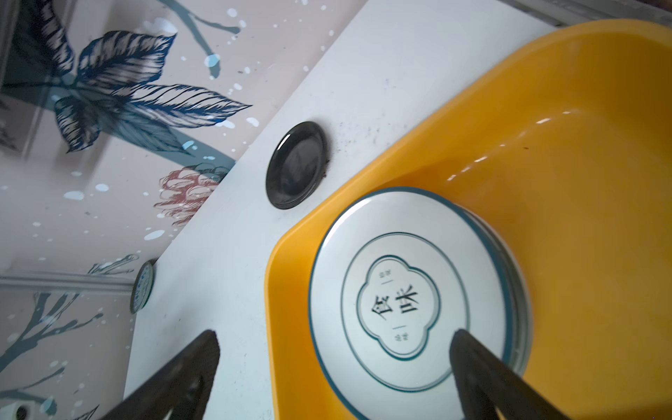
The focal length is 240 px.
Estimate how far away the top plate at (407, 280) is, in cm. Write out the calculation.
True span ~ 17.2 cm
Edges: (308, 302), (510, 304)
Span in pixels = sqrt((510 - 308)**2 + (304 - 302)**2) = 202 px
Distance = focal length * true span / span in pixels = 240 * 17.2 / 202 = 20.4 cm
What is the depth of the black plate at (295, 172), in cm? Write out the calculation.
True span ~ 14.6 cm
Edges: (276, 207), (318, 124)
Span in pixels = sqrt((318 - 276)**2 + (207 - 124)**2) = 93 px
Distance = focal length * true span / span in pixels = 240 * 14.6 / 93 = 37.7 cm
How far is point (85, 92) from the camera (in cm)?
42.3
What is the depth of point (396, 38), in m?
0.355
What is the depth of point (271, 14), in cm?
41.8
